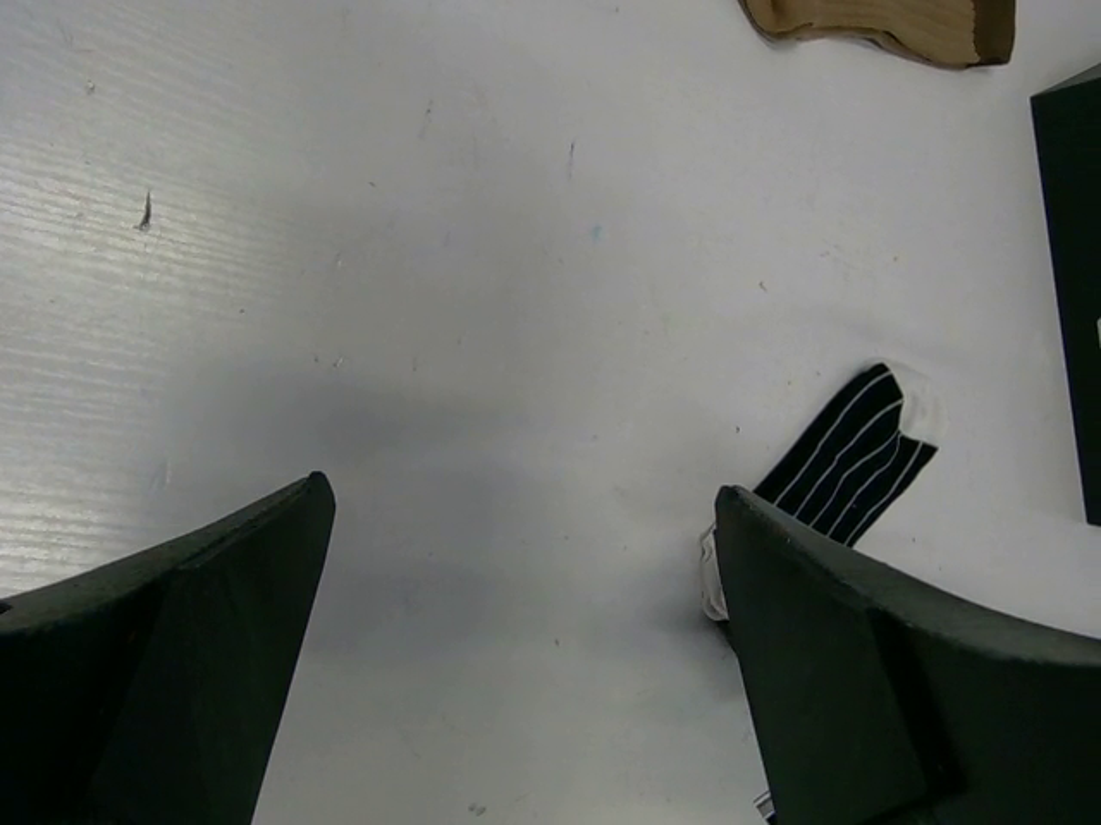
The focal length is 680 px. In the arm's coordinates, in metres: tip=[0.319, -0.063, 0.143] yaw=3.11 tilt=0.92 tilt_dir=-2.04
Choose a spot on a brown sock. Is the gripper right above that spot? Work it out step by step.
Brown sock: pixel (947, 33)
Where the gripper would land: (371, 436)
Error right in the image: about 0.320 m
Error up in the image: about 0.219 m
Image right, in the arm's axes = (cos(yaw), sin(yaw)) = (cos(3.11), sin(3.11)) = (-1.000, 0.032)
Image up, in the arm's axes = (-sin(yaw), cos(yaw)) = (-0.032, -1.000)
Move = error right * image right + error up * image up = 0.320 * (-1.000, 0.032) + 0.219 * (-0.032, -1.000) = (-0.327, -0.209) m
New position = tip + move = (0.319, -0.063) + (-0.327, -0.209) = (-0.008, -0.272) m
Distance to move = sqrt((-0.327)^2 + (-0.209)^2) = 0.388 m
Lined up (within 0.02 m)? 0.388 >= 0.02, so no
